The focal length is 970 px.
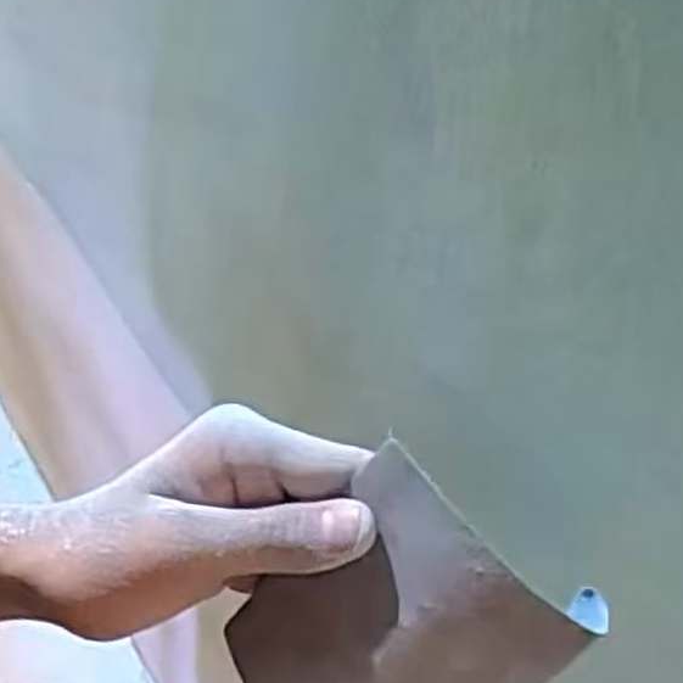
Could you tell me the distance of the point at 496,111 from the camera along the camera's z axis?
11.30 inches

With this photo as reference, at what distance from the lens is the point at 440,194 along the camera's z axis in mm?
328

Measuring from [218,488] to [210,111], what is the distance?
0.245 m

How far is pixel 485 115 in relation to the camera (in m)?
0.292

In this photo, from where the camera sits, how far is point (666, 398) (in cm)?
28.8

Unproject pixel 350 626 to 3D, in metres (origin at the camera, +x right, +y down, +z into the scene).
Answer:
(0.002, 0.088, 0.309)

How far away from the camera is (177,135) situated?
519mm

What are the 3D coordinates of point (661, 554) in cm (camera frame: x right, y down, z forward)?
(9.7, 6.5, 31.3)

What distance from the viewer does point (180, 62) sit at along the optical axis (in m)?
0.473

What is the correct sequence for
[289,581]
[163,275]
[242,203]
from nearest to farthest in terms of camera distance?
[289,581], [242,203], [163,275]

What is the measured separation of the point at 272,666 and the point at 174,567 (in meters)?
0.052

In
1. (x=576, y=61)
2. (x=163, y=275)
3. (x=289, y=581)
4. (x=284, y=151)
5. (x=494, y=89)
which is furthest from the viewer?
(x=163, y=275)

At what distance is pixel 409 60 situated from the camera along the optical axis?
13.05 inches

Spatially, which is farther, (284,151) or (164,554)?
(284,151)

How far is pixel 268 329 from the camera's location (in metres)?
0.576

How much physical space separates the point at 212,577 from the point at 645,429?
0.457ft

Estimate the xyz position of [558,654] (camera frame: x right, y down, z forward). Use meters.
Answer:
(0.062, 0.090, 0.294)

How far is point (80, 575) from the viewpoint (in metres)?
0.303

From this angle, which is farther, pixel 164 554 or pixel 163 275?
pixel 163 275

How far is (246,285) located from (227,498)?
272 mm

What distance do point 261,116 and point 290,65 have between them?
0.047 m

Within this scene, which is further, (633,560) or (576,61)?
(633,560)

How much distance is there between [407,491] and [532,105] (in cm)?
11.9
